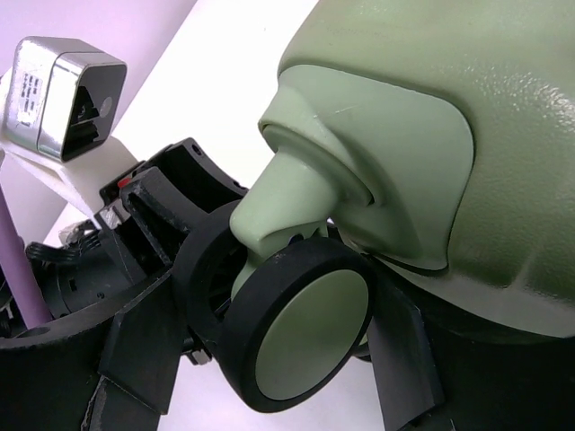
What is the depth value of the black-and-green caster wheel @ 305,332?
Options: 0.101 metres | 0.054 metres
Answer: 0.101 metres
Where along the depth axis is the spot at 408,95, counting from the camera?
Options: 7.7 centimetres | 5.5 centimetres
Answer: 7.7 centimetres
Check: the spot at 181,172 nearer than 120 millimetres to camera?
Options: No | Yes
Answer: No
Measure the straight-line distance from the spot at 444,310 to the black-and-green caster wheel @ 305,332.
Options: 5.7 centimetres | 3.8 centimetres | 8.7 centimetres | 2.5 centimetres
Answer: 3.8 centimetres
